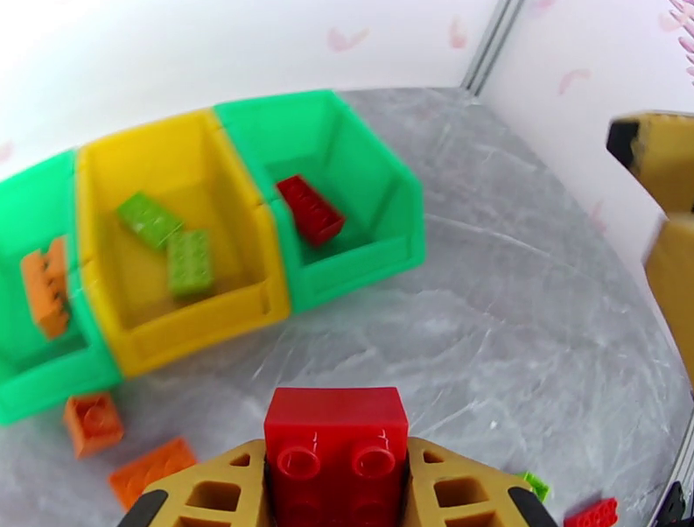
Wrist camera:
Q1. distance the red brick at (337, 422) and the containers at (357, 265)
Options: 10.6 centimeters | 19.6 centimeters
A1. 19.6 centimeters

Q2. Taking depth into account, what's the distance between the table at (487, 285) and the bins at (187, 318)?
Options: 50.7 centimeters | 27.0 centimeters | 14.3 centimeters
A2. 27.0 centimeters

Q3. Depth to the red brick at (337, 422), please.
Options: 13.7 centimeters | 7.0 centimeters
A3. 7.0 centimeters

Q4. Looking at this photo, what's the depth of the bins at (187, 318)?
Options: 20.6 centimeters | 37.6 centimeters
A4. 20.6 centimeters

Q5. Compute the depth of the table at (487, 285) in camera coordinates.
Options: 50.9 centimeters | 33.8 centimeters
A5. 33.8 centimeters

Q6. Which is nearer in depth, the spot at pixel (84, 265) or the containers at (357, 265)?
Options: the containers at (357, 265) | the spot at pixel (84, 265)
A6. the spot at pixel (84, 265)

Q7. At what distance from the camera does the spot at pixel (571, 284) appear?
Options: 10.4 centimeters | 70.6 centimeters | 37.3 centimeters | 19.7 centimeters
A7. 37.3 centimeters

